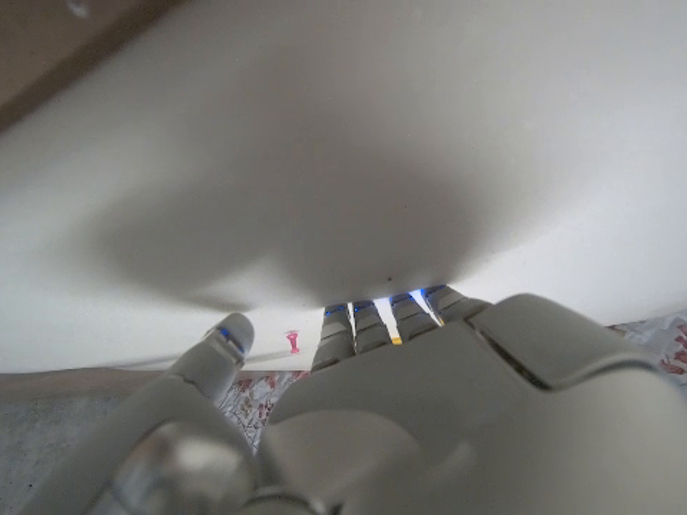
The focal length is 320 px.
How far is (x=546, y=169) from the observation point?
72mm

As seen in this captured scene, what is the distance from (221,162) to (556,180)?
7.7 cm

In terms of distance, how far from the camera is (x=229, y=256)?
94mm

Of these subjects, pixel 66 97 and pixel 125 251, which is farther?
pixel 125 251

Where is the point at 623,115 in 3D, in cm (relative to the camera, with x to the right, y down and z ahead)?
(5.6, -2.6, 6.0)

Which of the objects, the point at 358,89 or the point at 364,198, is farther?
the point at 364,198

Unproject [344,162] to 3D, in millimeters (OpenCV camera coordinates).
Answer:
(0, -17, 64)

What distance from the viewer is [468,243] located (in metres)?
0.100

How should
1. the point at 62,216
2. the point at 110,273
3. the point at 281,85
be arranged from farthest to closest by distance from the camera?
the point at 110,273 → the point at 62,216 → the point at 281,85

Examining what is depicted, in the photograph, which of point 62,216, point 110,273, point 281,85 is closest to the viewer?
point 281,85

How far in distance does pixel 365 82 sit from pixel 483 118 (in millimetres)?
23

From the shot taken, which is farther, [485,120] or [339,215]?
[339,215]

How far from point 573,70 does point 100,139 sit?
0.262 ft

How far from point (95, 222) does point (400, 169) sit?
0.069 m

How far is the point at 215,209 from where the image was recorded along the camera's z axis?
0.244 ft

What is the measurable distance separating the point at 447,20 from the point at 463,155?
0.082 ft

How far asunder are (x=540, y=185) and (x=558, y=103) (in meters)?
0.024

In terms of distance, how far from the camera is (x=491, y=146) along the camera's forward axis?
64 millimetres

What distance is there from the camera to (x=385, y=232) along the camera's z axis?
8.9cm

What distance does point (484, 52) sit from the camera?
48 mm

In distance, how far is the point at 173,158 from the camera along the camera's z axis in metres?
0.061

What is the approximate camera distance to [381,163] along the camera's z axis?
66mm

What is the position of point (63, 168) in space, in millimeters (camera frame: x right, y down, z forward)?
(-50, -15, 62)
